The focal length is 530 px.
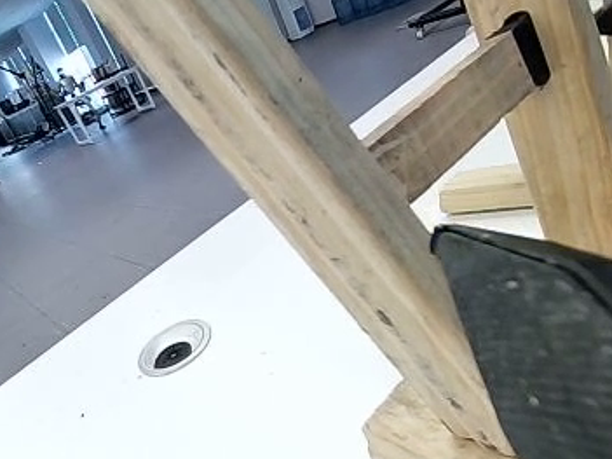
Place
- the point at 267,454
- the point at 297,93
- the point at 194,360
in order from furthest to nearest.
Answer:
the point at 194,360 > the point at 267,454 > the point at 297,93

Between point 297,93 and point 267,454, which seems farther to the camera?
point 267,454

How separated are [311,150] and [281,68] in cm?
2.3

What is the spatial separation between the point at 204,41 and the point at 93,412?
13.28 inches

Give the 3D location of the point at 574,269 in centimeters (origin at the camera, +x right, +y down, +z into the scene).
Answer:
(3.0, 0.5, 6.7)

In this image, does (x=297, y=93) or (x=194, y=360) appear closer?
(x=297, y=93)

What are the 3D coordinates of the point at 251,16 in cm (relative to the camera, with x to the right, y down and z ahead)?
(-1.4, -5.6, 13.9)

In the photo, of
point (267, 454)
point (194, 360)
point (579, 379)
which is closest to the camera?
point (579, 379)

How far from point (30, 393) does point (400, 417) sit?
36.1 cm

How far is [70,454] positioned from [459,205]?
1.102 ft

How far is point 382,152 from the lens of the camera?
173mm

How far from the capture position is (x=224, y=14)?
13.4cm

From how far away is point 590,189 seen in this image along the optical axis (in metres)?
0.238

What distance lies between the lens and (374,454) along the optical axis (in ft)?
0.779

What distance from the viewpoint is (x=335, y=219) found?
0.157 meters

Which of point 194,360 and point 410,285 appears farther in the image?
point 194,360

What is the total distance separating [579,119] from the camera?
225 millimetres

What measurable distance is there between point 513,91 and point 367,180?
8.5cm

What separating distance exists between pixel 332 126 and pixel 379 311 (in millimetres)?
65

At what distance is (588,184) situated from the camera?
0.777 feet

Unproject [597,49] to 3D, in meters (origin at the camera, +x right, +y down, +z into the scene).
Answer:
(0.105, -0.066, 0.216)

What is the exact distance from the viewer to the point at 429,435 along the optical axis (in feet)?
0.737

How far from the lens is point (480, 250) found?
0.266ft
